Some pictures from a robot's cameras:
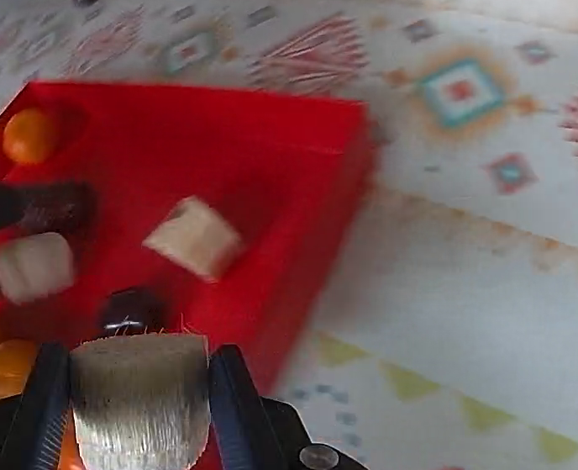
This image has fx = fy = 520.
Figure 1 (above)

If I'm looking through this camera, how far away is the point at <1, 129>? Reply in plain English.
The point at <1, 129> appears at a camera distance of 11.5 inches.
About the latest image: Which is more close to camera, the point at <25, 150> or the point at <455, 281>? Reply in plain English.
Of the point at <25, 150> and the point at <455, 281>, the shallower in depth is the point at <455, 281>.
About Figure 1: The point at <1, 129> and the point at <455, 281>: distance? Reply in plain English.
As the crow flies, the point at <1, 129> to the point at <455, 281> is 11.1 inches.
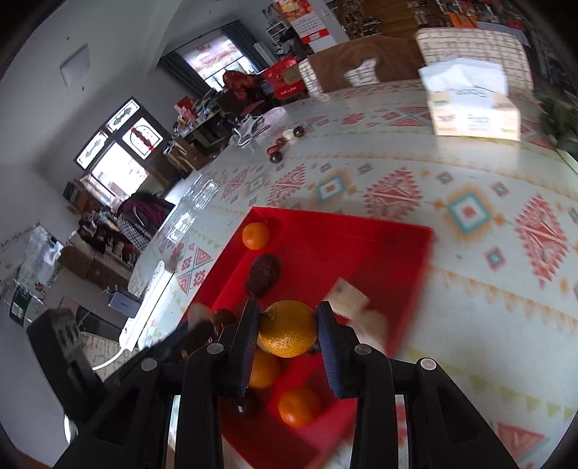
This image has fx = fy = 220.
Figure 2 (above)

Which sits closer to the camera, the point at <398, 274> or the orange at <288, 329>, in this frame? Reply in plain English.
In this photo, of the point at <398, 274> and the orange at <288, 329>, the one closer to the camera is the orange at <288, 329>.
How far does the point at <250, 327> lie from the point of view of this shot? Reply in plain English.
The estimated depth of the point at <250, 327> from the camera is 3.7 inches.
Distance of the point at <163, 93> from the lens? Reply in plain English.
From the look of it, the point at <163, 93> is 140.4 inches from the camera.
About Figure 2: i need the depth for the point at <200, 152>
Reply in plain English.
The distance from the camera to the point at <200, 152> comes out to 147.5 inches.
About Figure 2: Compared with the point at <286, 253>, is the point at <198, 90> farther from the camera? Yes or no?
Yes.
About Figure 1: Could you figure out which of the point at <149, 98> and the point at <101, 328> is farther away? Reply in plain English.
Of the pair the point at <149, 98> and the point at <101, 328>, the one farther out is the point at <149, 98>.
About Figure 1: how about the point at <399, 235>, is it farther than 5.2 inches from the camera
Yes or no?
Yes.
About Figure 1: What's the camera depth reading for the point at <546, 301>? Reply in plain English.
The point at <546, 301> is at a depth of 7.1 inches.
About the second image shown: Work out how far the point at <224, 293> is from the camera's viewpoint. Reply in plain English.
The camera sees the point at <224, 293> at a depth of 11.3 inches.
